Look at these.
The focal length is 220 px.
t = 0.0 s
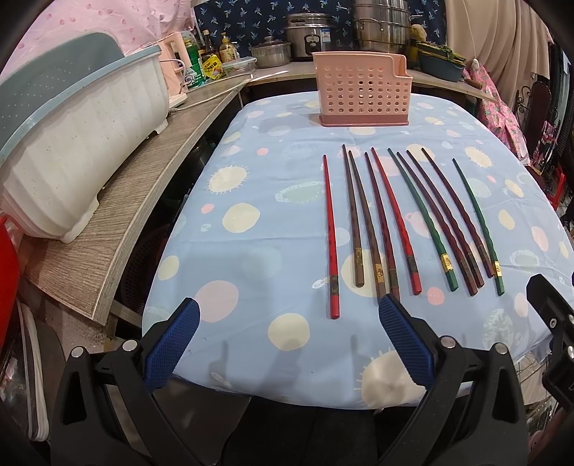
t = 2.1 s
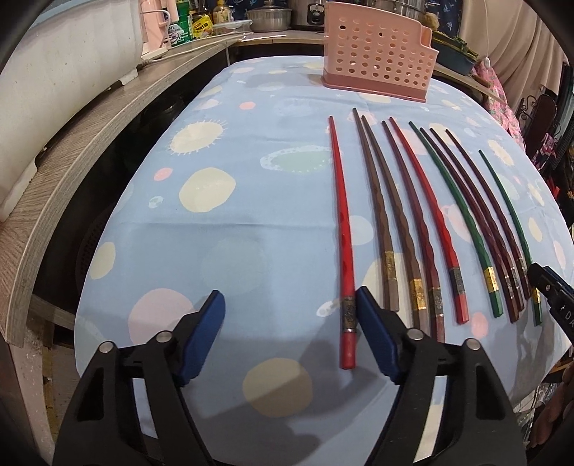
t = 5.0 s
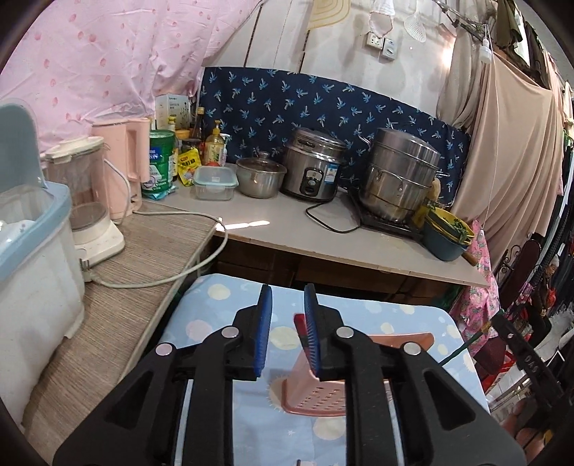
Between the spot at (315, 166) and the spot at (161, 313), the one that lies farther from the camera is the spot at (315, 166).
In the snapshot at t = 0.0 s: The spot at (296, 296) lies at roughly 195mm from the camera.
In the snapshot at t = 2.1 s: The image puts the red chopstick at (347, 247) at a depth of 136mm.
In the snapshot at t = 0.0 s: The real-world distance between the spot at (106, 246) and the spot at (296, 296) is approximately 216mm.
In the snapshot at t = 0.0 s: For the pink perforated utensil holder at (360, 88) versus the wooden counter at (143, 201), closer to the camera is the wooden counter.
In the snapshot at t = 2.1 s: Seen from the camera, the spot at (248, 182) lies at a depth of 169mm.
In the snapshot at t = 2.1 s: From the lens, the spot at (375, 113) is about 236mm away.
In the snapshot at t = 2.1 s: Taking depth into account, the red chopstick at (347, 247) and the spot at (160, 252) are 128mm apart.
